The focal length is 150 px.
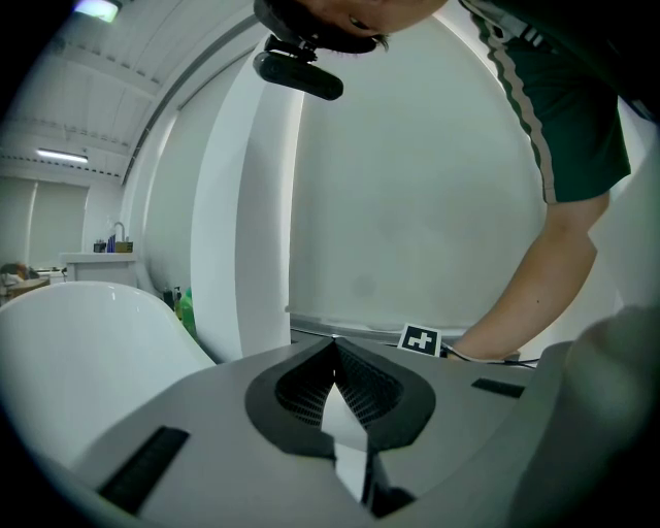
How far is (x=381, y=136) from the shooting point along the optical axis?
352mm

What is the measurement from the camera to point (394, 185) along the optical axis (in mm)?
350

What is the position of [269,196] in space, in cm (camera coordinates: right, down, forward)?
(-15.1, -16.9, 36.3)

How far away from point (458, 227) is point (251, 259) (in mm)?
488

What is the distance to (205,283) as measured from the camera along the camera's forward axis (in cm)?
32.2

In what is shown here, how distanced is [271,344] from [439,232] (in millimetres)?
518

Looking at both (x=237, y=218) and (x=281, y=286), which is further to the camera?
(x=281, y=286)

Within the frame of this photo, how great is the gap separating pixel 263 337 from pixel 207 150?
1.818 feet

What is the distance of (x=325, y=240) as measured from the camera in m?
0.409

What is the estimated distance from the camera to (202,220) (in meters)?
0.324

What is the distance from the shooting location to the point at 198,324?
0.343m

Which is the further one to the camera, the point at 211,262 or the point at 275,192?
the point at 275,192

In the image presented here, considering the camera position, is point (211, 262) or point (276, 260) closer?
point (211, 262)

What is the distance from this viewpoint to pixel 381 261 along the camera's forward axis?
368 mm

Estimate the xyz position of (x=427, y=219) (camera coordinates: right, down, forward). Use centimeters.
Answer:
(23.4, -10.5, 33.0)

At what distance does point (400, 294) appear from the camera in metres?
0.356

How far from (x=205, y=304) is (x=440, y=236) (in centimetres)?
59.9

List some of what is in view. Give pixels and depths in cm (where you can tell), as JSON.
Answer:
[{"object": "green bottle", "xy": [187, 310], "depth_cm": 44.5}, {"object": "tub", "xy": [84, 341]}]
